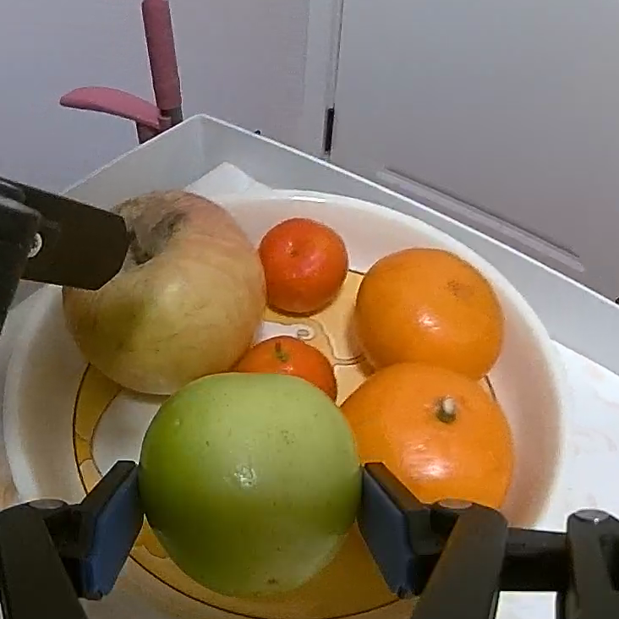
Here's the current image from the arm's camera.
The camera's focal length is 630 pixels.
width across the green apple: 4.5 cm
